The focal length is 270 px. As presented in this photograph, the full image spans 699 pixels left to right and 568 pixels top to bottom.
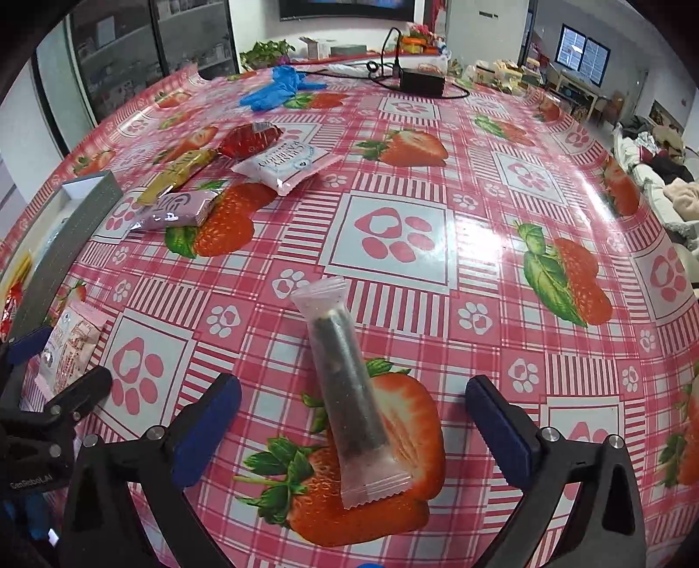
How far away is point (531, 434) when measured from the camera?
59mm

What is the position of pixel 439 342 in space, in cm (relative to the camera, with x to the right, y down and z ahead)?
(4.3, 2.7, 12.0)

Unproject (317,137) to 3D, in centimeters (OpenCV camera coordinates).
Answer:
(-3.1, -14.2, 23.2)

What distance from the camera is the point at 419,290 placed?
13.5 centimetres

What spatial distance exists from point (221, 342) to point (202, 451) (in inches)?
2.45

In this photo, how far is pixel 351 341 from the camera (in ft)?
0.355

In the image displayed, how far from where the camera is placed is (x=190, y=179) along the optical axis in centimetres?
20.4

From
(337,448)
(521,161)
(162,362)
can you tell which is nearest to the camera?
(337,448)

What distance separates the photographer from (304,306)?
122 millimetres

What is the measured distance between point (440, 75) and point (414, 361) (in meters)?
0.420

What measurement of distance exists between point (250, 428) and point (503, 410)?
0.100m

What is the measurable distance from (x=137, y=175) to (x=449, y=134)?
359 mm

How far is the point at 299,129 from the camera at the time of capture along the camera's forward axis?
0.802 feet

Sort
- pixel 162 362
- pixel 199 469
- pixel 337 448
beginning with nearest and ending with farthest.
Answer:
1. pixel 199 469
2. pixel 337 448
3. pixel 162 362

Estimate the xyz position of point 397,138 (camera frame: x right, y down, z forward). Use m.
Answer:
(0.045, -0.140, 0.230)

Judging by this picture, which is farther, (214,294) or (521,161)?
(521,161)

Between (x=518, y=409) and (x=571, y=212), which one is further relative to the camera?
(x=571, y=212)

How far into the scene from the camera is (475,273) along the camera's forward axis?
0.142 m

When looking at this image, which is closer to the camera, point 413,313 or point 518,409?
point 518,409

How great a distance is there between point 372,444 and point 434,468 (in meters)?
0.032

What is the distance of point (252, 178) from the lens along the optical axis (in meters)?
0.194

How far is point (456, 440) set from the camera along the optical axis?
0.095 m

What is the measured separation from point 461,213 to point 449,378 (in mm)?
113
